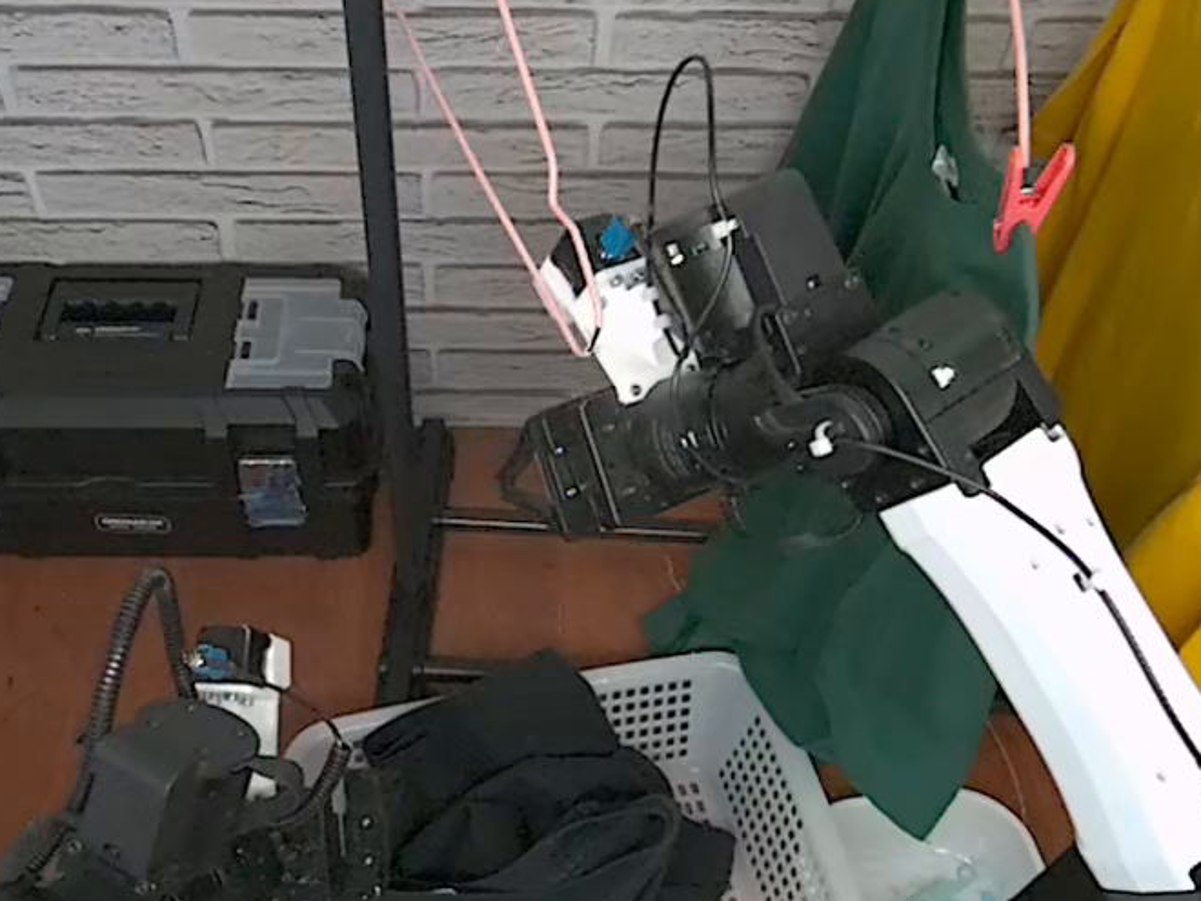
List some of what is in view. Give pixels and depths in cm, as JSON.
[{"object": "red clothespin green shirt", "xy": [1030, 206], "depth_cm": 57.2}, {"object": "black t-shirt", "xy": [512, 820], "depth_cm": 88.5}, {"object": "black toolbox", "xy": [126, 410], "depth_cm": 100.7}]
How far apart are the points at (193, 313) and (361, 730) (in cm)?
38.3
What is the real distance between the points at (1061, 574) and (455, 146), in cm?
39.6
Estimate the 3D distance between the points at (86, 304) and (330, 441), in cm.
24.7
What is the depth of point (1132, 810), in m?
0.501
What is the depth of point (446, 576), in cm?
113.2
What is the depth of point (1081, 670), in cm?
49.6
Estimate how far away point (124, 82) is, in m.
1.007
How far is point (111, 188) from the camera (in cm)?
107.4
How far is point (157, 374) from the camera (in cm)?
102.0
